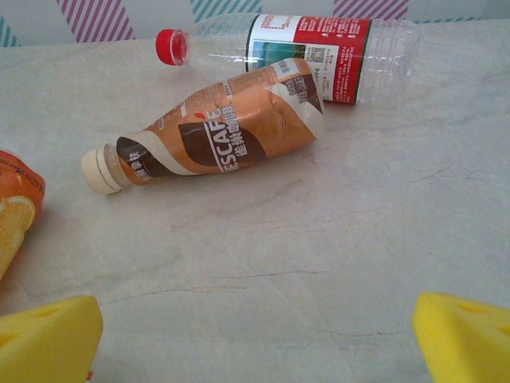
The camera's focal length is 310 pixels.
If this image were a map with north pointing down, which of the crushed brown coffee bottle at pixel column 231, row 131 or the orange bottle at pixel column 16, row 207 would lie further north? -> The orange bottle.
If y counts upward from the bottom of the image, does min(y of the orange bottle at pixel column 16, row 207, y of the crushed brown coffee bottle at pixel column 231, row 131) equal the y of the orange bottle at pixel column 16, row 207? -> Yes.
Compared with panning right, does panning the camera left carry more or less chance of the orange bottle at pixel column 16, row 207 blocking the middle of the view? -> More.
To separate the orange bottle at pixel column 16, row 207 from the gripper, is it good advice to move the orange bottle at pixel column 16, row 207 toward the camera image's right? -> No.
